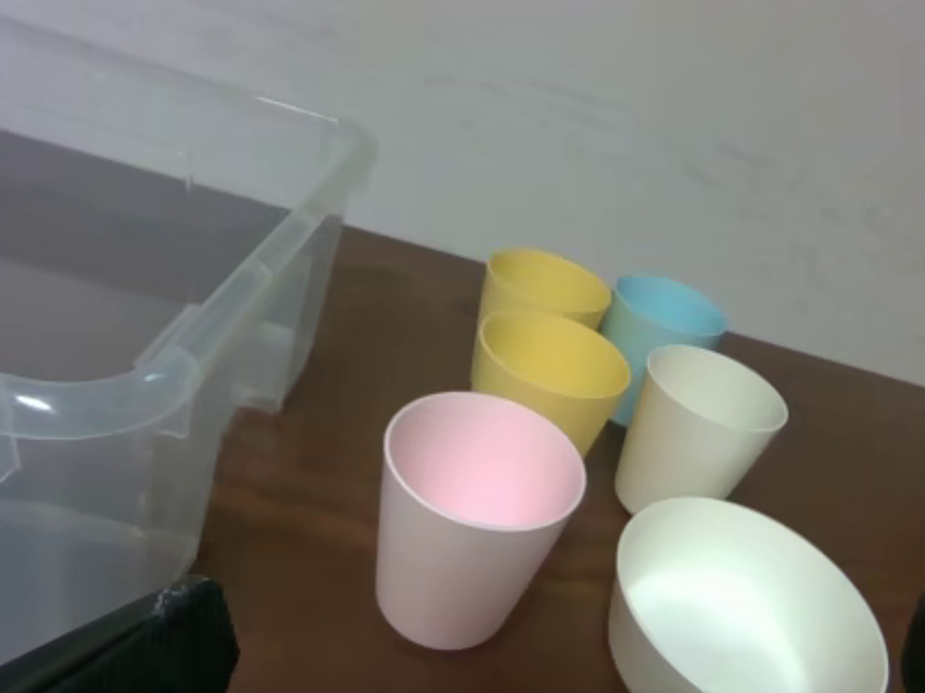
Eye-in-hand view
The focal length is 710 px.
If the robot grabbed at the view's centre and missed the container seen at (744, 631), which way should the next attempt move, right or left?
right
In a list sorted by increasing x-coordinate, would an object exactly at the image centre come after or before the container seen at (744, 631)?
before
